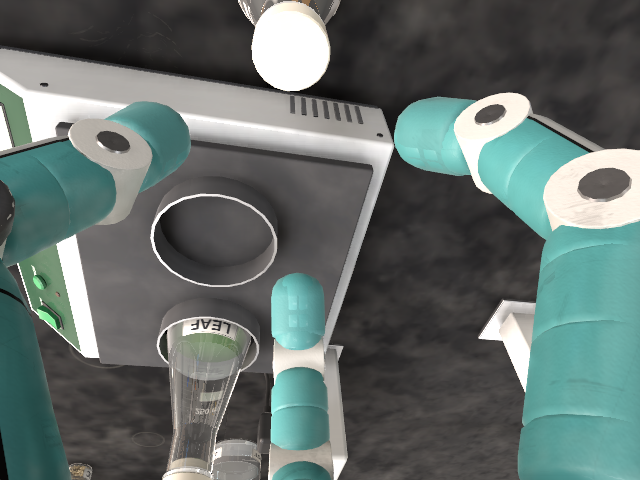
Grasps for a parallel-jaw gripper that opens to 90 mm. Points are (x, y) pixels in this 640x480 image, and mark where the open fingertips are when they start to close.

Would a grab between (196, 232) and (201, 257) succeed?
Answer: No

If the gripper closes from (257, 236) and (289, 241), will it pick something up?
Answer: Yes

